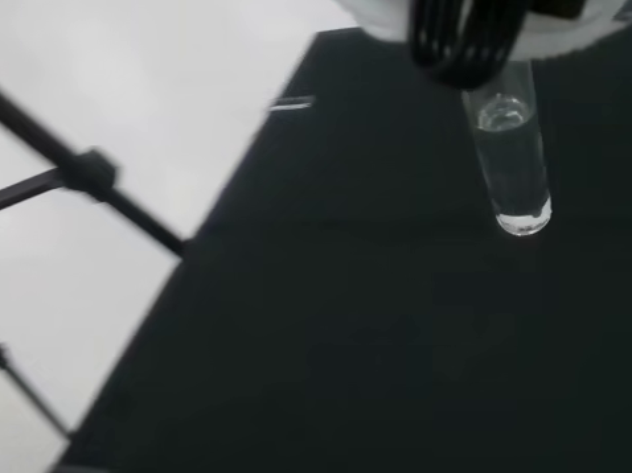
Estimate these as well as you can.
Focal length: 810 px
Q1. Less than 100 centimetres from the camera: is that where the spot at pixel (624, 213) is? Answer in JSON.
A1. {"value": true}

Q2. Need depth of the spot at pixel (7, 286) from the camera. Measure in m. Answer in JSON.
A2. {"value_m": 1.506}

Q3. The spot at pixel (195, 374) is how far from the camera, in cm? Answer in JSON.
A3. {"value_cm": 56.8}

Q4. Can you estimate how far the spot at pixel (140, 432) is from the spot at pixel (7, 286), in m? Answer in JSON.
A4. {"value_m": 1.063}

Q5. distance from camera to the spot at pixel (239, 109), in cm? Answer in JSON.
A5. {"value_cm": 135.5}

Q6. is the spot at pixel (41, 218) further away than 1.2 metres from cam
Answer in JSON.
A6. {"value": true}

